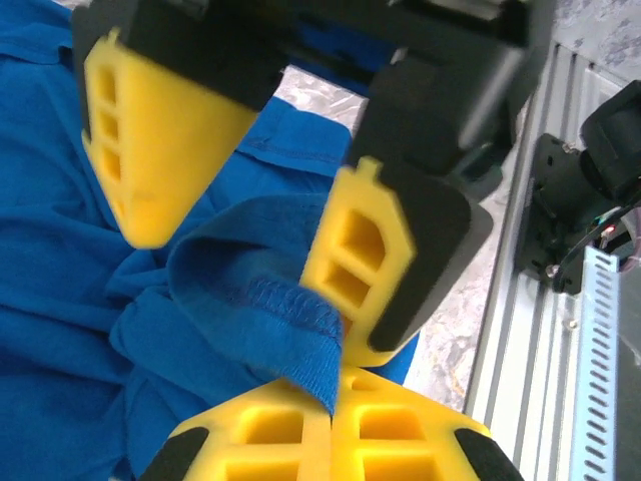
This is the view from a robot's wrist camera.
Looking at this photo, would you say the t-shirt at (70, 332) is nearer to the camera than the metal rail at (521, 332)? Yes.
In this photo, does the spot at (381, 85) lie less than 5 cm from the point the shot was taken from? No.
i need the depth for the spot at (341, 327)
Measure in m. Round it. 0.08 m.
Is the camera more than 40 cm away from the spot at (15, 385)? No.
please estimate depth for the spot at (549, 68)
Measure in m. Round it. 0.55 m.
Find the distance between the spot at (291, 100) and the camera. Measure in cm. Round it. 40 cm.
